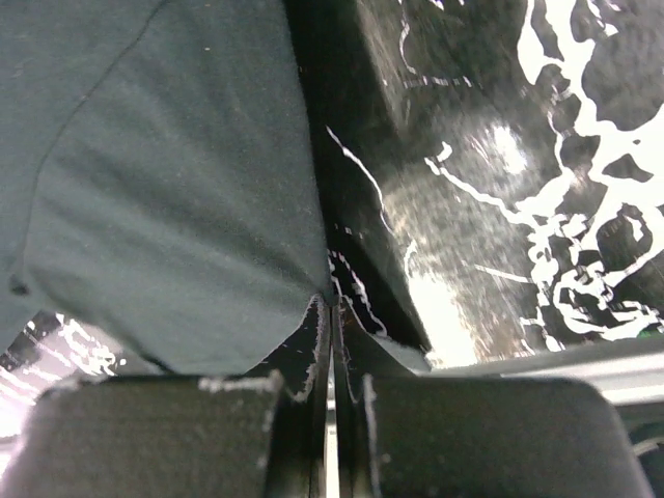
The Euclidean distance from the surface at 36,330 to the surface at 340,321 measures 29 cm.
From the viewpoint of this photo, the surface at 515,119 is 14 cm away.
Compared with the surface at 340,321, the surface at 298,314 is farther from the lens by 10 cm.
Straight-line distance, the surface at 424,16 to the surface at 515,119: 5 cm.
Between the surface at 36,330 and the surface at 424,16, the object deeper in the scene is the surface at 36,330.
